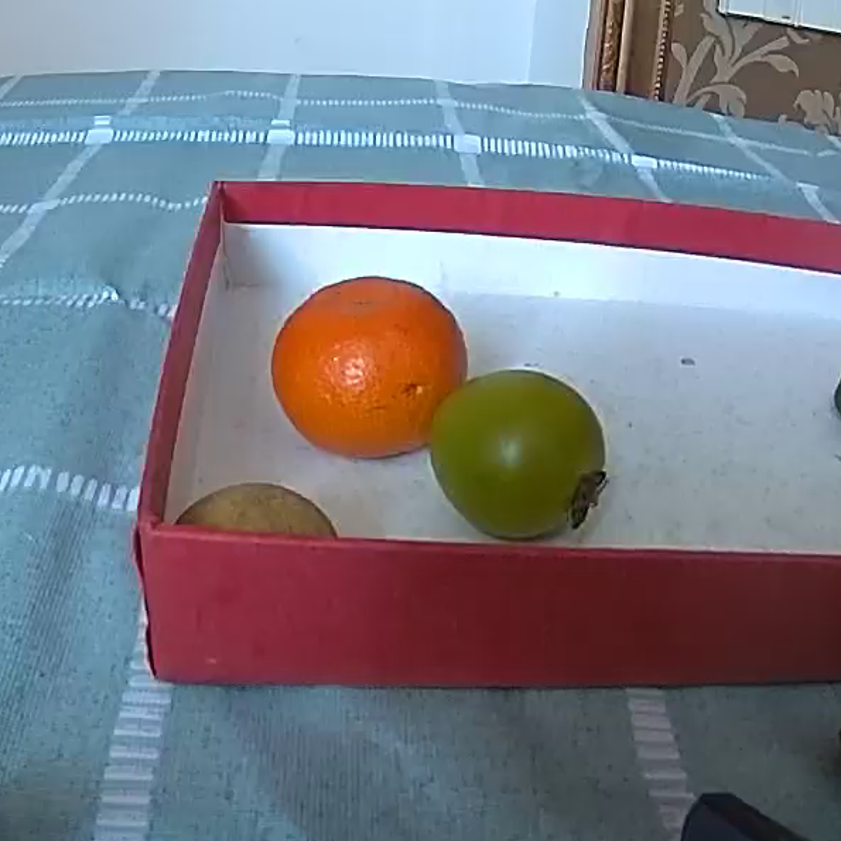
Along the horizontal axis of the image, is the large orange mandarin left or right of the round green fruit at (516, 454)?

left

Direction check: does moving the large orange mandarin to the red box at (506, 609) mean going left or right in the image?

right

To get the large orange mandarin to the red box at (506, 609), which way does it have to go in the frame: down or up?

down

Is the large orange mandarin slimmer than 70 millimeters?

yes

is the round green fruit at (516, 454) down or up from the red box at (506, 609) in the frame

up

